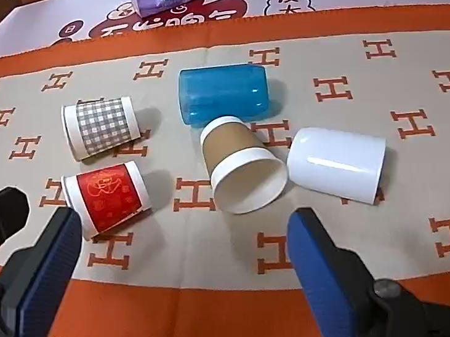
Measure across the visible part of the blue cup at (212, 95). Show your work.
Actual size ≈ 10.1 cm
Edge pixels: (179, 99), (267, 89)
Size in the image = √((267 - 179)² + (99 - 89)²) = 89 px
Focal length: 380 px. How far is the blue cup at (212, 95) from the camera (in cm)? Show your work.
Depth = focal length · actual size / size in the image = 380 · 10.1 / 89 = 43.1 cm
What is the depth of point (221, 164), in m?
0.339
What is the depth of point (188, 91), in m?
0.431
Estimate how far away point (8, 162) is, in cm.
50.2
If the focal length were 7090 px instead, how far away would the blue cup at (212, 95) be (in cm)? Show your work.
Depth = focal length · actual size / size in the image = 7090 · 10.1 / 89 = 804.6 cm
